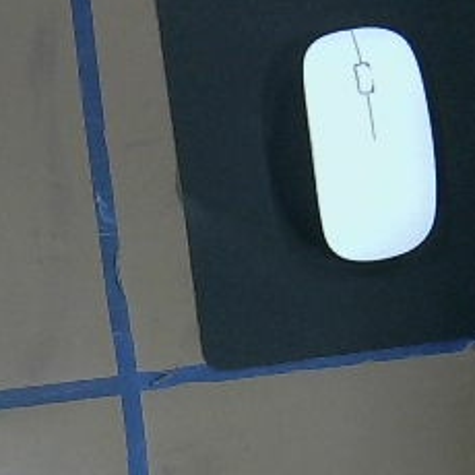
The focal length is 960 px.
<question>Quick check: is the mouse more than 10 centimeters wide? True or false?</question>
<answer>false</answer>
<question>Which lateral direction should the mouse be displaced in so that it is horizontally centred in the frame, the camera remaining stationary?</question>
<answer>left</answer>
